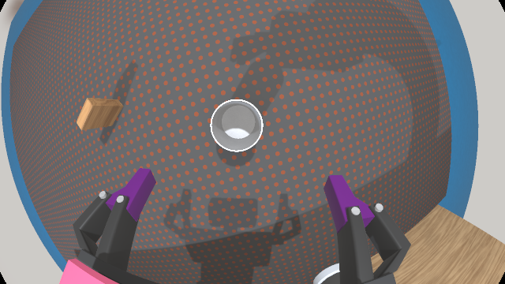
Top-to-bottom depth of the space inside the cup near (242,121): 0.066 metres
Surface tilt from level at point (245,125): 0 deg
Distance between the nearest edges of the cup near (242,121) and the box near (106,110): 0.147 metres
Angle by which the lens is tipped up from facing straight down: 10 deg
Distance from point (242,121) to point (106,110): 0.182 metres
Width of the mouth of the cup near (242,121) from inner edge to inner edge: 0.043 metres
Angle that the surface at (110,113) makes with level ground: 90 deg
